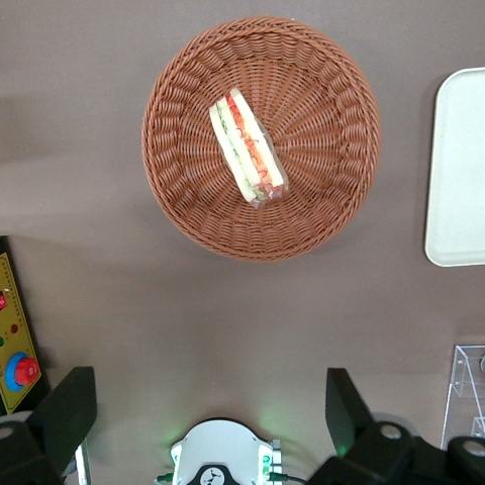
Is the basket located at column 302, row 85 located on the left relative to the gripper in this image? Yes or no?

No

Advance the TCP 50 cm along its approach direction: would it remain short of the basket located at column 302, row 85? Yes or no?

No

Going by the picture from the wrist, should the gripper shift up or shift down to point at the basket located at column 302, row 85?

Up

